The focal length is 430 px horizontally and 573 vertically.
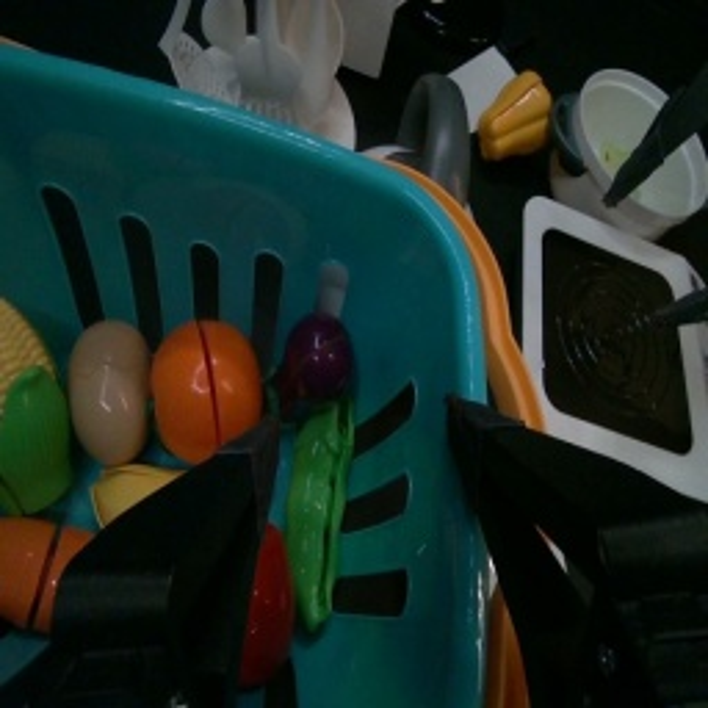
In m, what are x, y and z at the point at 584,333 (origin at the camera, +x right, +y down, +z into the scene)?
(0.163, -0.013, 0.293)

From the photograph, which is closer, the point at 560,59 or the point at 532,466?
the point at 532,466

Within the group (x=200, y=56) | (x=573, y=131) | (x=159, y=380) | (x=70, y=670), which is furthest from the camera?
(x=573, y=131)

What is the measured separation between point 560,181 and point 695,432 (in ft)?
0.556

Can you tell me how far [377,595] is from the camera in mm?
194

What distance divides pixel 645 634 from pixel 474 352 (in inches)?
3.86

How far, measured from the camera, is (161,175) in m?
0.182

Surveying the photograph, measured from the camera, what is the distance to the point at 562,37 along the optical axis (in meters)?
0.445

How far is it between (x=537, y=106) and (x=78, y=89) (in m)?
0.319

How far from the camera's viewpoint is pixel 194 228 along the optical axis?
7.84 inches

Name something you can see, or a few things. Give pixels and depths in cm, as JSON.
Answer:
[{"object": "orange", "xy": [206, 388], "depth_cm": 20.3}, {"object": "teal basket", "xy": [416, 264], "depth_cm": 18.5}, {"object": "green pod", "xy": [319, 499], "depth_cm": 22.4}]

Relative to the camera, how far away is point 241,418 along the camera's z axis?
0.212m

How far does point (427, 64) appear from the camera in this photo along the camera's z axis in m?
0.385

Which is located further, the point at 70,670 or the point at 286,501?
the point at 286,501

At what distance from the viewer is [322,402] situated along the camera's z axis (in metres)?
0.215

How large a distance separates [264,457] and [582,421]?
224 millimetres

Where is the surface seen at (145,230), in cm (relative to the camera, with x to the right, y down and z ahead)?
(-9.4, -4.5, 20.1)

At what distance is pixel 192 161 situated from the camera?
0.580 ft
